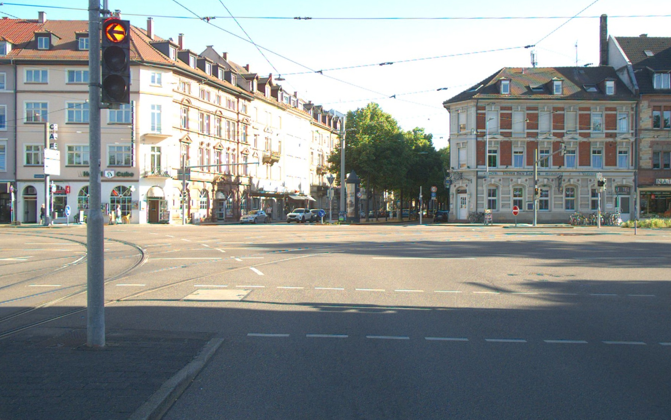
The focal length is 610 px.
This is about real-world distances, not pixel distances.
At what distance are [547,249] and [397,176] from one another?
55071 millimetres

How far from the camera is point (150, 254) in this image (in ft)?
57.3

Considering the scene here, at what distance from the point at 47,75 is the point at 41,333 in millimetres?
57201

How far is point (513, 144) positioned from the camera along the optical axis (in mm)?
57583

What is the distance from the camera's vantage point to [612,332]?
7.53 metres

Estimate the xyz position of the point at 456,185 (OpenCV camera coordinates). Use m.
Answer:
(11.80, -2.21, 59.06)

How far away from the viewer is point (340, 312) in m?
8.42

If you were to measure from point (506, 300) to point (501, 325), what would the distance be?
2.05m

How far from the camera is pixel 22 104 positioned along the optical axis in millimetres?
57484

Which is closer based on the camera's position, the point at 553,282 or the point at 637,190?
the point at 553,282

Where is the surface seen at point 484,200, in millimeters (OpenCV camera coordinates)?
(14142, -882, 57536)

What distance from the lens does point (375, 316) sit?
26.7 feet

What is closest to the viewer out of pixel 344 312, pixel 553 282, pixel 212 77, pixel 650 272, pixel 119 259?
pixel 344 312

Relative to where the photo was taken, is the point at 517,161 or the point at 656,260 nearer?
the point at 656,260

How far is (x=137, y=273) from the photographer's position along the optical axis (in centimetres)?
1288

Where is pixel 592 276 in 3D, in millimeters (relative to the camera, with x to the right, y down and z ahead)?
(5578, 1363, 13139)

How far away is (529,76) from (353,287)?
55376 mm

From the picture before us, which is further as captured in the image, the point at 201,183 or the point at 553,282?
the point at 201,183

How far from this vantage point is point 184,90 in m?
61.7

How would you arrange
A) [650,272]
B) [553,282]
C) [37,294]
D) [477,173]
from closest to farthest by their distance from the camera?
[37,294]
[553,282]
[650,272]
[477,173]

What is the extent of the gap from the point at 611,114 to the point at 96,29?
59.2 meters

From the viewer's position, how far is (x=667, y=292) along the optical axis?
36.1 feet

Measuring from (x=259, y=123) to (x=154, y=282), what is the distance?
228 ft
